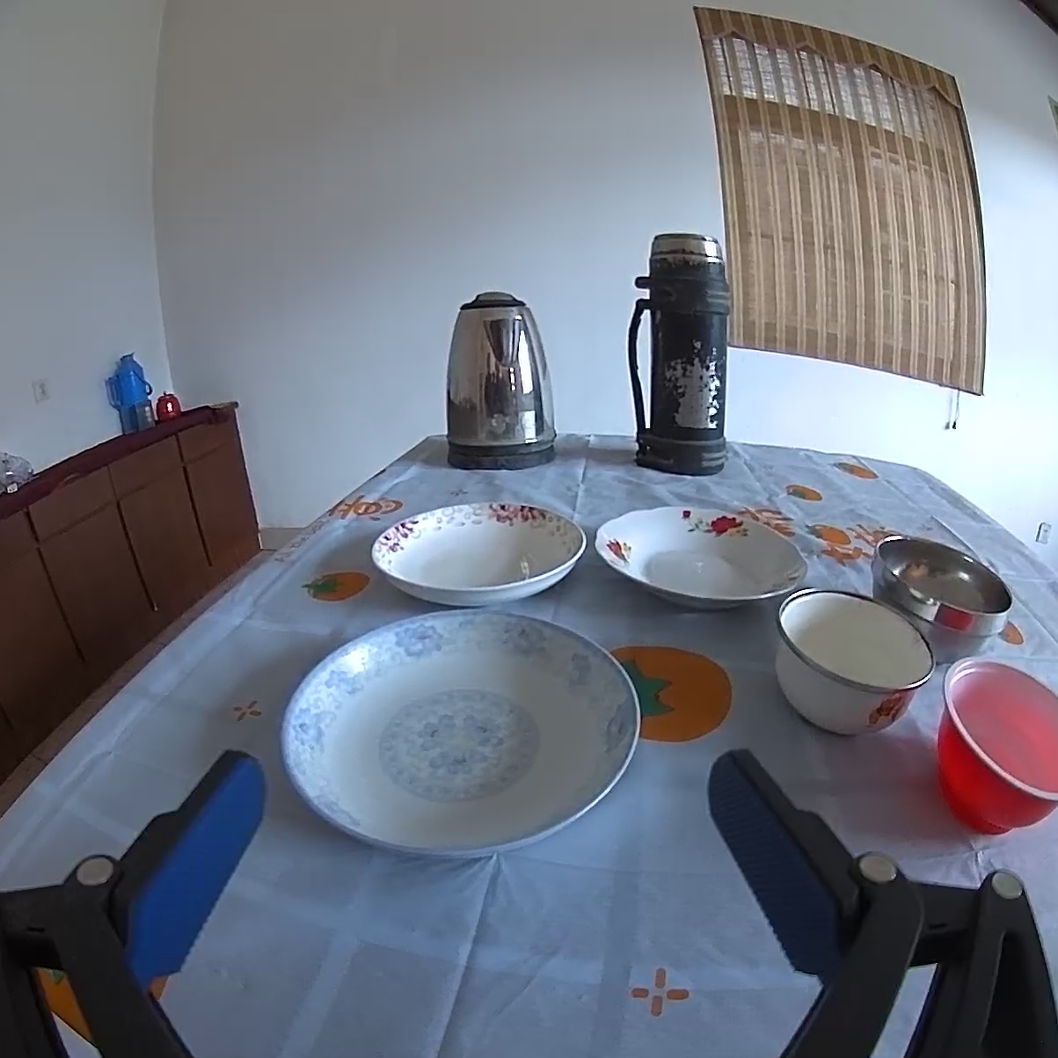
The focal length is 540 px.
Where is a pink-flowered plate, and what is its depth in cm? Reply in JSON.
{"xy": [463, 553], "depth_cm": 48.9}
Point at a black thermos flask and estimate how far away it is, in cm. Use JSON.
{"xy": [687, 283], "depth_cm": 55.7}
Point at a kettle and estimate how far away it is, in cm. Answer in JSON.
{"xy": [497, 375], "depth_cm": 68.2}
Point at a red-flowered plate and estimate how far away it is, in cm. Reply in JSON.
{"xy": [702, 558], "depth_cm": 45.8}
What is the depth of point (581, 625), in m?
0.38
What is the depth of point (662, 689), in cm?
30.8
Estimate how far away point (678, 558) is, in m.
0.46
